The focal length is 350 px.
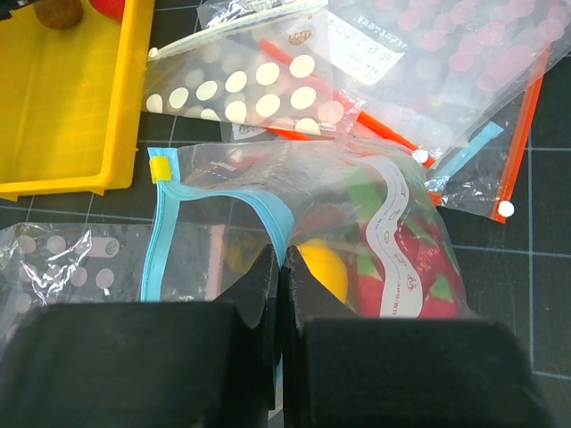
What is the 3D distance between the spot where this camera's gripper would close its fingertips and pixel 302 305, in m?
0.066

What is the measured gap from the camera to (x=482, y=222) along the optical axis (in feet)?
1.142

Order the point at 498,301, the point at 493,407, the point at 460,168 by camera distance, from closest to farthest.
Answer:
1. the point at 493,407
2. the point at 498,301
3. the point at 460,168

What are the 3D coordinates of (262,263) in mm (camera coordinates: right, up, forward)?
(-8, -17, 118)

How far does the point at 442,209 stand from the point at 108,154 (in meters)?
0.377

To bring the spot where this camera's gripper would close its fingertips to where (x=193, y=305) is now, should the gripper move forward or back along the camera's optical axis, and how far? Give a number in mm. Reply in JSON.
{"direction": "back", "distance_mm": 115}

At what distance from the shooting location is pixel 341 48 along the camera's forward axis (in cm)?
41.3

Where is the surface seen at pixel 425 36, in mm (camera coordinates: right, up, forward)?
(158, 203, 395)

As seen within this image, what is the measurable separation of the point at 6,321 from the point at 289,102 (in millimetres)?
462

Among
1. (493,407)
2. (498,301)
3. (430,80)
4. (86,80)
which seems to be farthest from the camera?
(86,80)

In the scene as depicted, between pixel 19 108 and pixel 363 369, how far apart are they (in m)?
0.672

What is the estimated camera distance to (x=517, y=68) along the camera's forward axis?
1.185ft

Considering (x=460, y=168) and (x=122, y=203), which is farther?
(x=122, y=203)

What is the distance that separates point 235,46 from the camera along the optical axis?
0.453 meters

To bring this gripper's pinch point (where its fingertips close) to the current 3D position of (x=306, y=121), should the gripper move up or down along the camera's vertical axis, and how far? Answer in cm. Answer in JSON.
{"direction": "up", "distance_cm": 11.7}

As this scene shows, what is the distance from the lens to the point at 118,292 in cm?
42.8

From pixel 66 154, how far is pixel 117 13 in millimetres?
219

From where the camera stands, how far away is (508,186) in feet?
1.131

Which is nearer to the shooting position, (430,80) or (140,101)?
(430,80)

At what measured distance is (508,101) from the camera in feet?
1.181

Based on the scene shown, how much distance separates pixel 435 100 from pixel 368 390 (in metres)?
0.405

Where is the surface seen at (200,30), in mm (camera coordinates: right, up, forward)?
(-123, 260, 493)

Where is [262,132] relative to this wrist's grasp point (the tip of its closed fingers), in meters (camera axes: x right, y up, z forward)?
(-0.026, 0.117, 0.274)

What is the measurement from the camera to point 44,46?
0.558 metres

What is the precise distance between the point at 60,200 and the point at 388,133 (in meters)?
0.445

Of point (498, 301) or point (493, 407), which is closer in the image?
point (493, 407)

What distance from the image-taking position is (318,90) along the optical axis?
38.1 centimetres
